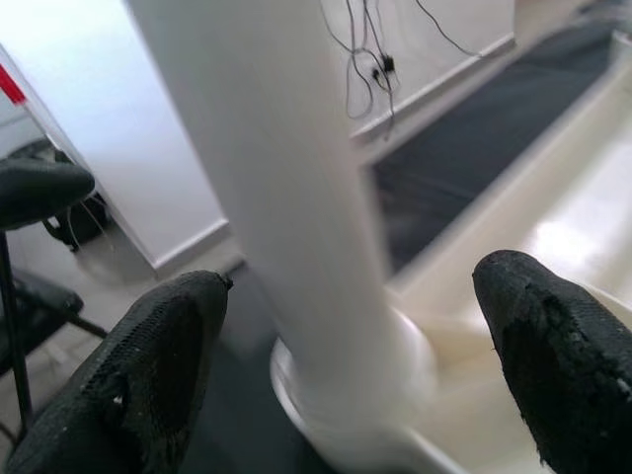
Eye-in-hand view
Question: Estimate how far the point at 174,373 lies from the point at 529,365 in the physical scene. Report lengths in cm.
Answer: 6.6 centimetres

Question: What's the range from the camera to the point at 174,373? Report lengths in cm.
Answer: 7.3 centimetres

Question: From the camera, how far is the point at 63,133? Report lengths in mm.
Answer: 1075 millimetres

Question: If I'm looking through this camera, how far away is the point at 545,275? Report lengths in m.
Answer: 0.080 metres

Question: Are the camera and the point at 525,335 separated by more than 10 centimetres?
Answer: no

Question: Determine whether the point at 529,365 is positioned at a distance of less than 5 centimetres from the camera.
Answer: no

